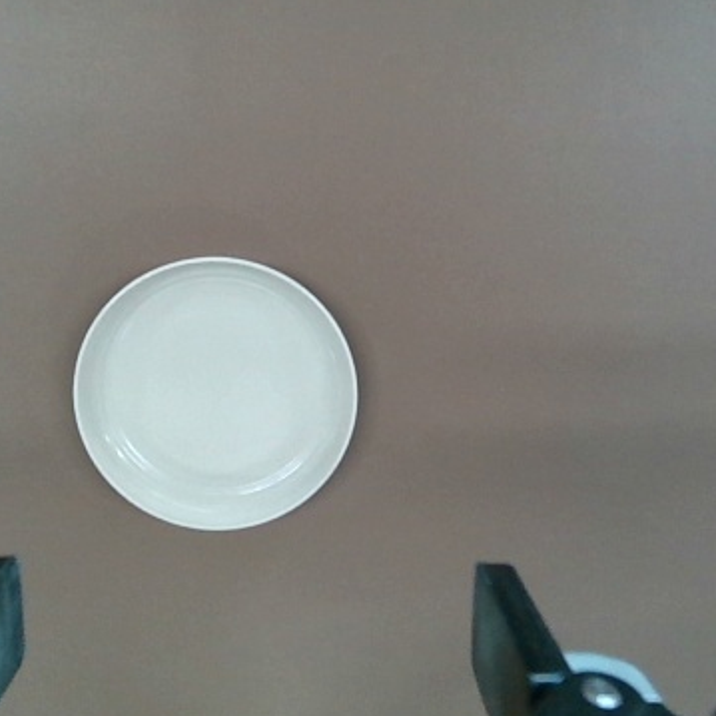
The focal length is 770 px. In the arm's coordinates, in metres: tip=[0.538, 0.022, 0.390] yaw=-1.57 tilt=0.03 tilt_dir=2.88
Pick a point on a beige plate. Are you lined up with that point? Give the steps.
Beige plate: pixel (218, 395)
Where the gripper would land: (289, 305)
Gap right in the picture ≈ -0.053 m
Gap up in the picture ≈ -0.067 m
Picture right, in the arm's axes = (cos(yaw), sin(yaw)) = (cos(-1.57), sin(-1.57)) = (0.001, -1.000)
Picture up, in the arm's axes = (-sin(yaw), cos(yaw)) = (1.000, 0.001)
Move = gap right × picture right + gap up × picture up = -0.053 × (0.001, -1.000) + (-0.067) × (1.000, 0.001) = (-0.067, 0.053) m
Target = tip + move = (0.538, 0.022) + (-0.067, 0.053) = (0.471, 0.075) m
Length of the move = √((-0.067)² + 0.053²) = 0.085 m
Lined up (within 0.02 m)? 0.085 ≥ 0.02, so no
